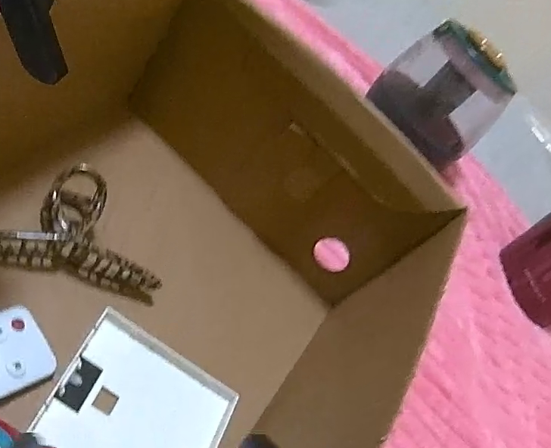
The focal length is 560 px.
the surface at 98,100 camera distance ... 13.5 inches
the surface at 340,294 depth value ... 15.2 inches
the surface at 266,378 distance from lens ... 12.9 inches
